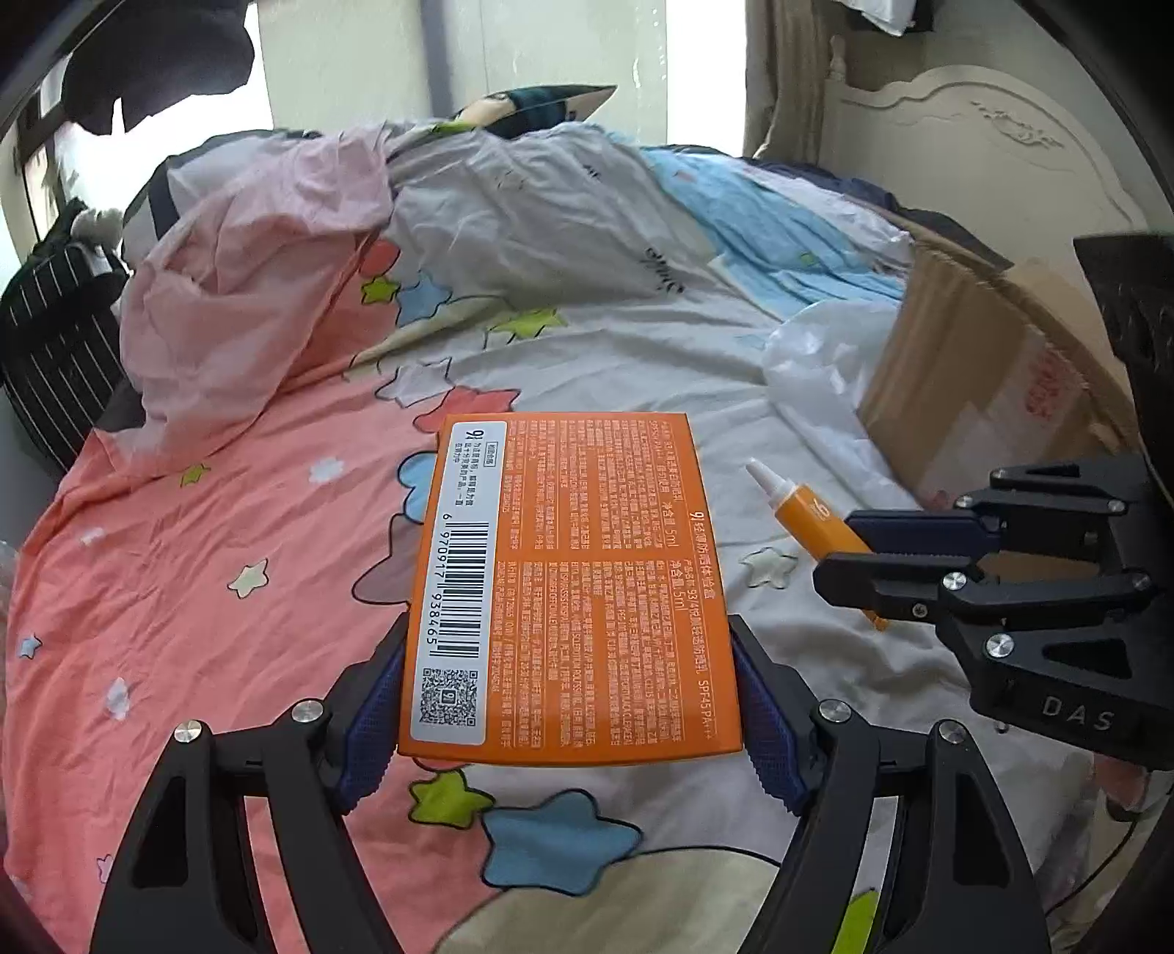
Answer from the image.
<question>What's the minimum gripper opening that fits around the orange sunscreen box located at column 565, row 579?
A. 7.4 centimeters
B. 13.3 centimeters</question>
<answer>A</answer>
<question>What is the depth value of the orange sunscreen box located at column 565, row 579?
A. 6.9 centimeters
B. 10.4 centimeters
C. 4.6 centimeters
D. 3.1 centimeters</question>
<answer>B</answer>
